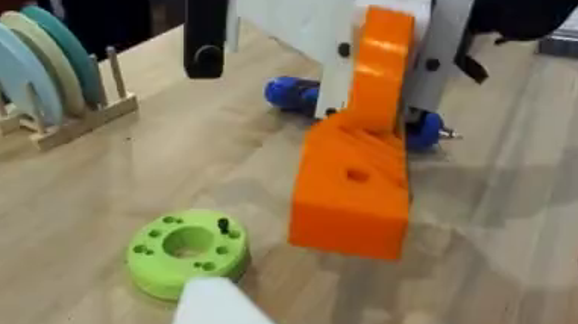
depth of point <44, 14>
around 58.4 cm
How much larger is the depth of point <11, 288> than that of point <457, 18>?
around 13.7 cm
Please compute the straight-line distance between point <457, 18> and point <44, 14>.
around 45.4 cm
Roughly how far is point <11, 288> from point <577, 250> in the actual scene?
around 43.2 cm
